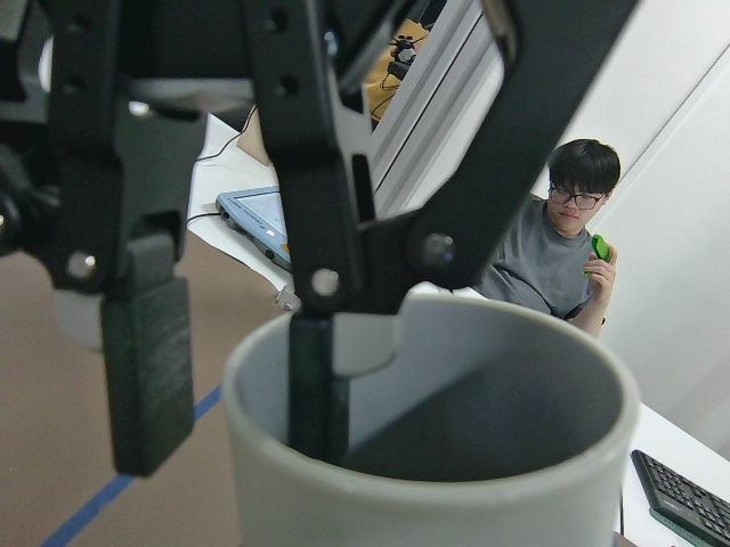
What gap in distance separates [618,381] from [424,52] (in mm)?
417

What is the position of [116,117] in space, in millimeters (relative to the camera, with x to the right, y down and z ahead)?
(-48, -30, 102)

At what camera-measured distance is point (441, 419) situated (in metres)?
0.148

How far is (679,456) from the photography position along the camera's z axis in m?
1.068

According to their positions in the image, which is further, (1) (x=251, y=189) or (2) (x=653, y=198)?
(2) (x=653, y=198)

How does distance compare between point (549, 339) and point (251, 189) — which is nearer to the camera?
point (549, 339)

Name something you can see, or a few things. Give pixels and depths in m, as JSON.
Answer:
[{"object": "operator", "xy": [558, 238], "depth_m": 1.623}]

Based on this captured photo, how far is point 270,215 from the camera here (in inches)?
37.24

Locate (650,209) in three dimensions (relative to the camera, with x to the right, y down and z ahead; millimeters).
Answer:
(1191, -263, 2209)

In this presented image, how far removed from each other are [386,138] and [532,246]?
47.60 inches

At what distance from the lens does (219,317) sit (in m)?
0.520

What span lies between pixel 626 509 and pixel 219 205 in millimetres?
813

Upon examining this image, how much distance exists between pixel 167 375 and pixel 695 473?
1.209 metres

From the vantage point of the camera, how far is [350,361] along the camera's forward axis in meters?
0.103

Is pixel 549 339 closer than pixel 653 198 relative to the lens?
Yes

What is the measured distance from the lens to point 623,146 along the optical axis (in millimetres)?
2173

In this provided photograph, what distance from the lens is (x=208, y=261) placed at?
58.6cm

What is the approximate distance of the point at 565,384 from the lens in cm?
12.3
